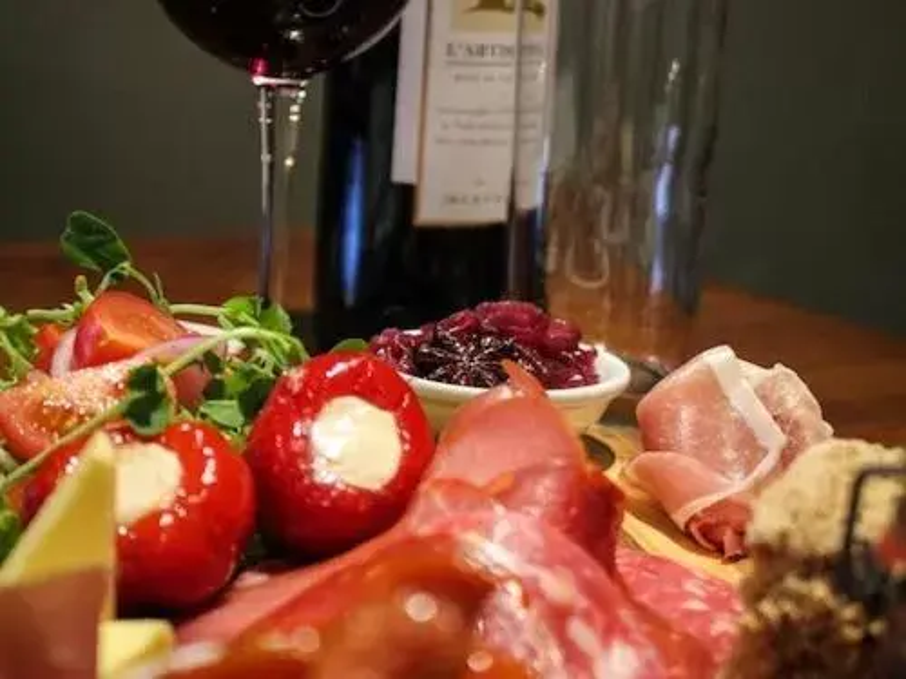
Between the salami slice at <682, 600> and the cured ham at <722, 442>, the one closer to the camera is the salami slice.
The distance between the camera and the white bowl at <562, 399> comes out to 72.0 cm.
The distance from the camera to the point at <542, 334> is 73.7 cm.
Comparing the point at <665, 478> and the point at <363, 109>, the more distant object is the point at <363, 109>.
